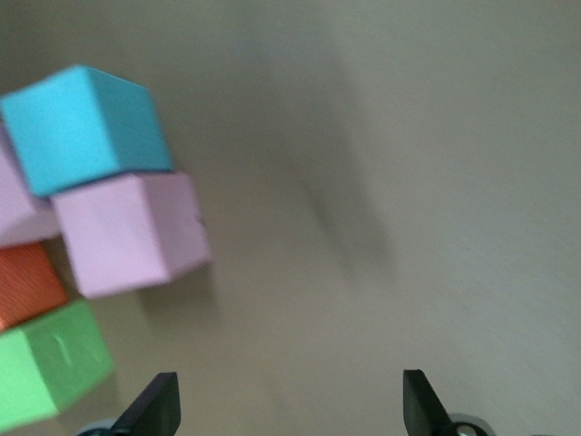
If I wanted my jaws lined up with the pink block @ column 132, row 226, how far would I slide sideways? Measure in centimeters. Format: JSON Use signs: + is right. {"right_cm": -9.3}
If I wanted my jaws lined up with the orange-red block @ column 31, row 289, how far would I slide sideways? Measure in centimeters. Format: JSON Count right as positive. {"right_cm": -19.0}
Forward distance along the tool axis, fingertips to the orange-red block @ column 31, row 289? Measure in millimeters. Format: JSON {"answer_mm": 106}
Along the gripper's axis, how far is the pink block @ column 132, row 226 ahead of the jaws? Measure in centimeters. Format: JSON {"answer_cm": 5.9}
